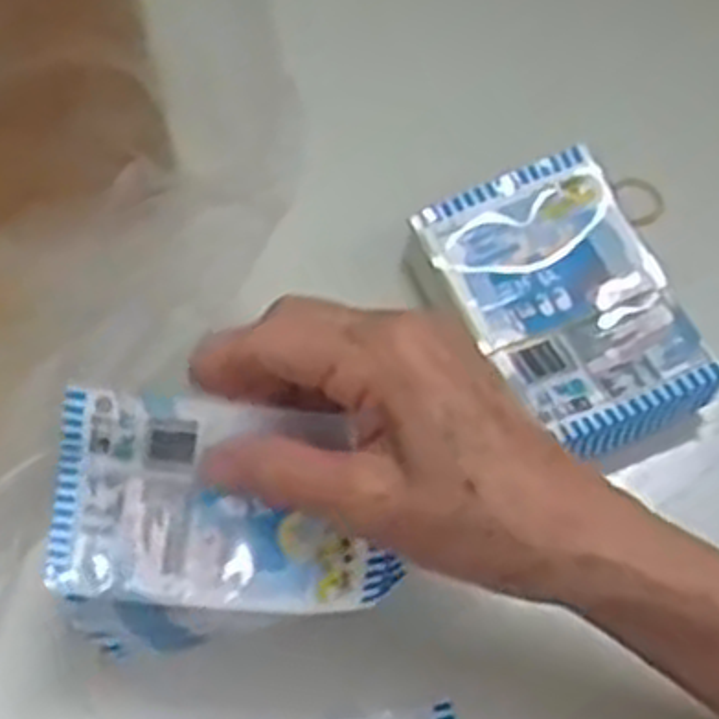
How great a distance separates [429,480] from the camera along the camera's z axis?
36.3cm

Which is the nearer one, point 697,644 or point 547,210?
point 697,644

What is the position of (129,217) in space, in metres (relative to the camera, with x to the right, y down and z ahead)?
(-0.075, -0.046, 0.439)

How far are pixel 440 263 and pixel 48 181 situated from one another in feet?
0.470

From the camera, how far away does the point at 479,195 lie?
0.497m

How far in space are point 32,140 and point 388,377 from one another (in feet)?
0.458

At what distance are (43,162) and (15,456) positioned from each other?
10.8 cm

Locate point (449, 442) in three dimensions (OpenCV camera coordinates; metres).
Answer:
(0.024, 0.023, 0.365)

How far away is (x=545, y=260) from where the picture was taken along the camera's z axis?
0.487 m

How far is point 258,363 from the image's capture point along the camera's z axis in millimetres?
383

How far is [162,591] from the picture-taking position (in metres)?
0.397

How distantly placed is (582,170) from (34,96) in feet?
0.661

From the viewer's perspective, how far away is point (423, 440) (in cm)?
36.6

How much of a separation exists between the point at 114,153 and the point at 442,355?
12.1 centimetres

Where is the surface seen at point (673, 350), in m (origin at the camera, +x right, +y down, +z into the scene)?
(0.106, -0.002, 0.466)

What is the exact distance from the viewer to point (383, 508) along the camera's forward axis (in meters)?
0.367

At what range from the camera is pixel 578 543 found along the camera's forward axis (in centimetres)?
36.1

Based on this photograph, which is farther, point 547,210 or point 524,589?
point 547,210

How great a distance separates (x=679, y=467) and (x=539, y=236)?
0.096 metres

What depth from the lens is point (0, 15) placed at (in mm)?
382
